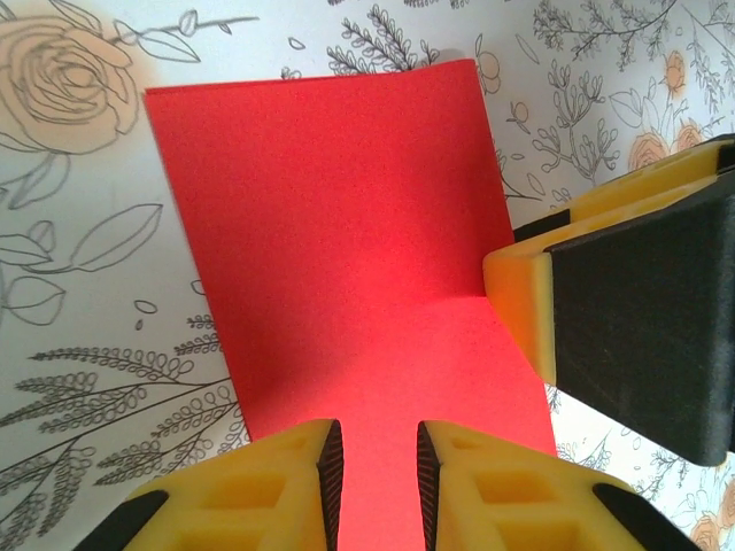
depth difference (pixel (408, 489) farther than pixel (85, 466))	4.3 cm
depth difference (the paper at (334, 230) farther than pixel (701, 335))	3.2 cm
pixel (35, 389) distance from lens	8.5 cm
pixel (38, 116) depth value	8.5 cm
distance from camera to pixel (98, 393)	9.1 cm
